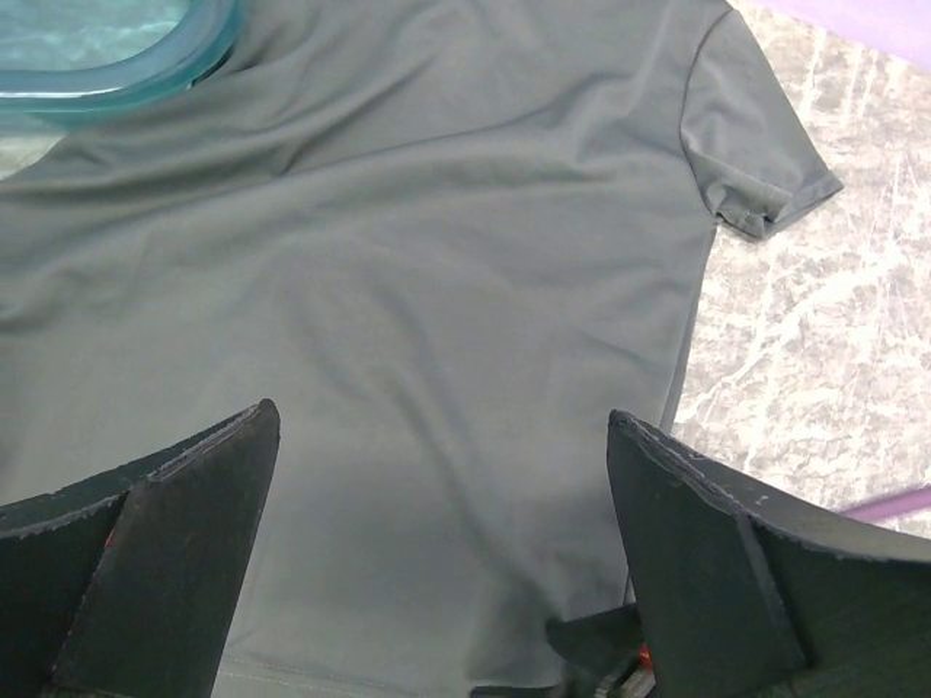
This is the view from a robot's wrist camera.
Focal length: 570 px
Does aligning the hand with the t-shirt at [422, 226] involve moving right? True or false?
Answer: False
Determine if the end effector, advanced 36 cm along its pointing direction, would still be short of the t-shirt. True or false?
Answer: False
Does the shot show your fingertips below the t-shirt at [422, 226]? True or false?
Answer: True
